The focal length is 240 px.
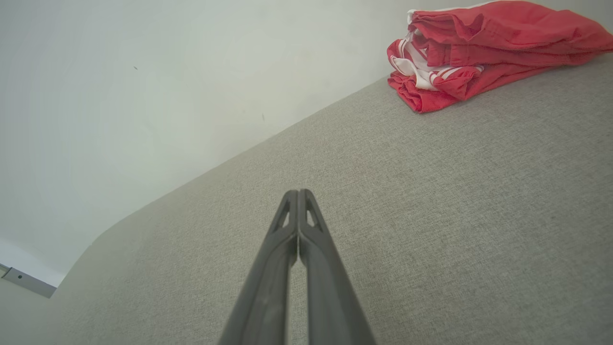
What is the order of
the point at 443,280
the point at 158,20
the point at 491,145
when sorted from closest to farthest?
1. the point at 443,280
2. the point at 491,145
3. the point at 158,20

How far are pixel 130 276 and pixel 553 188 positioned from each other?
1.503 feet

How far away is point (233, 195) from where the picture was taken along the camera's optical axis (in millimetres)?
340

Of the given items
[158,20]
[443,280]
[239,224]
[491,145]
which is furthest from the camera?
[158,20]

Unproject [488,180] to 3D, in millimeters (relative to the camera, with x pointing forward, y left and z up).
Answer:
(183, -143, 8)

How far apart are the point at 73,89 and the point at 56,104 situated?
0.072 metres

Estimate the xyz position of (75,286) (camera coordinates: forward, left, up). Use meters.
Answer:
(0.380, 0.396, -0.164)

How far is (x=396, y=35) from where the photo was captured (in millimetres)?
512

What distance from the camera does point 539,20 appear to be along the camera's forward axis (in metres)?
0.246

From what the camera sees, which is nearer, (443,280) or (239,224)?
(443,280)

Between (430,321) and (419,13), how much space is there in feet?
1.134

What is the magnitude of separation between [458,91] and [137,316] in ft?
1.416

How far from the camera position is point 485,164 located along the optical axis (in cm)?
19.4

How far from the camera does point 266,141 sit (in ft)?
1.492

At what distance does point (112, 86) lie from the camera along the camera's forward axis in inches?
21.52

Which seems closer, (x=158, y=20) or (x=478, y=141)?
(x=478, y=141)

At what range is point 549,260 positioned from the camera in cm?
13.4

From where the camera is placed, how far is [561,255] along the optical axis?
0.433 feet

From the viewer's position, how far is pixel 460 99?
0.838ft

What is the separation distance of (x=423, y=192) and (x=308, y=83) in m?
0.457

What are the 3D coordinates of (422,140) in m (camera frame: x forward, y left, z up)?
(0.245, -0.119, 0.052)

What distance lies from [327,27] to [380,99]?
0.885ft

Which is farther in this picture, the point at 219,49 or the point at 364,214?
the point at 219,49
